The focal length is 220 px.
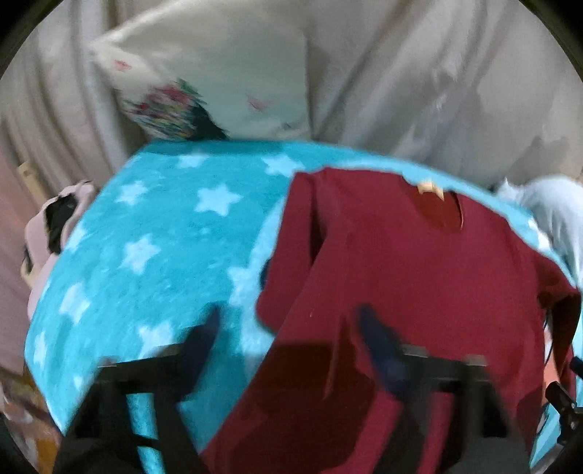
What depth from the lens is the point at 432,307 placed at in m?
0.166

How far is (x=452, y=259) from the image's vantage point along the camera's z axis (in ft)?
0.645

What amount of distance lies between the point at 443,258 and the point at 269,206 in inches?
7.88

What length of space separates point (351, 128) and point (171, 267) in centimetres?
34.8

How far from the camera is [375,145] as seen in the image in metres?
0.359

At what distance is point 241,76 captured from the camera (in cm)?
20.9

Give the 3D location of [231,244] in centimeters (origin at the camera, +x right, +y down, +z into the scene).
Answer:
(-5.9, -0.2, 21.9)

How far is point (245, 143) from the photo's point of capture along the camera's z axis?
33.0 centimetres

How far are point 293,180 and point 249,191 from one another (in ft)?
0.185

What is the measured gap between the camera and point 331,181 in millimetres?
246

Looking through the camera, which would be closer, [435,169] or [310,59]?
[310,59]

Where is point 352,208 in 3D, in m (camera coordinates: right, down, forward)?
(0.064, -0.038, 0.223)

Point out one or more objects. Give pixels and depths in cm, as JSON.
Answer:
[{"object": "white floral pillow", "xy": [204, 84], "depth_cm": 21.1}]

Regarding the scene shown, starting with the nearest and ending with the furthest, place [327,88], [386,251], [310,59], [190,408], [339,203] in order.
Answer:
[190,408] < [386,251] < [339,203] < [310,59] < [327,88]

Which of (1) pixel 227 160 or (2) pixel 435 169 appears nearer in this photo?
(1) pixel 227 160

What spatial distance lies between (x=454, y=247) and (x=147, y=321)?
1.082 ft

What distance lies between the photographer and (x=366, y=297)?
17.0 centimetres

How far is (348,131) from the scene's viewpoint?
349 mm
